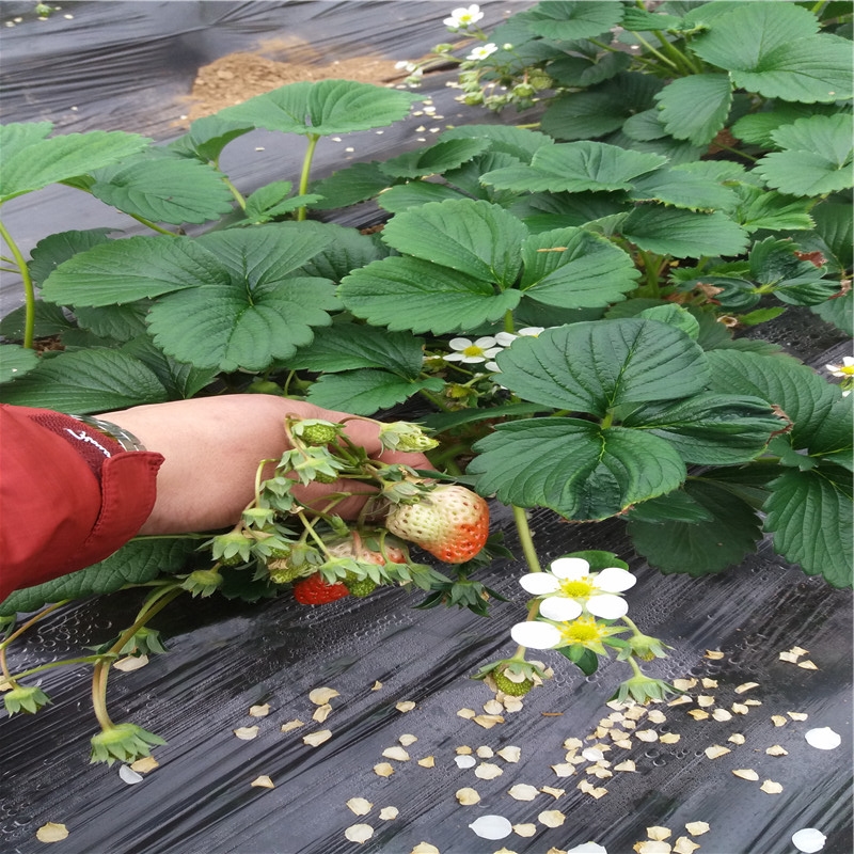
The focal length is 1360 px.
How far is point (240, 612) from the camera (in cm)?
49.1
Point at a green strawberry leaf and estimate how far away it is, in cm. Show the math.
Pixel: (603, 365)
Opposite edges: (501, 369), (706, 363)
Apparent size = √((706 − 501)² + (369 − 363)²) = 205 px
Real size ≈ 6.8 cm
Depth = focal length × real size ÷ apparent size = 1360 × 6.8 ÷ 205 = 45.1 cm
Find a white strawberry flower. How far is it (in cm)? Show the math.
Pixel: (579, 589)
Opposite edges: (522, 586), (632, 586)
Apparent size = 632 − 522 = 110 px
Real size ≈ 3.4 cm
Depth = focal length × real size ÷ apparent size = 1360 × 3.4 ÷ 110 = 42.0 cm
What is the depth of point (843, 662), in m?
0.476
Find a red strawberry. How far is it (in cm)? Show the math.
Pixel: (444, 523)
Opposite edges: (385, 520), (488, 525)
Apparent size = √((488 − 385)² + (525 − 520)²) = 103 px
Real size ≈ 3.4 cm
Depth = focal length × real size ÷ apparent size = 1360 × 3.4 ÷ 103 = 44.9 cm
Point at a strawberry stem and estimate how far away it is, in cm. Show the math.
Pixel: (526, 539)
Opposite edges: (515, 505), (536, 571)
Apparent size = √((536 − 515)² + (571 − 505)²) = 69 px
Real size ≈ 2.5 cm
Depth = focal length × real size ÷ apparent size = 1360 × 2.5 ÷ 69 = 49.3 cm
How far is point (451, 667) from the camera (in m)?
0.472
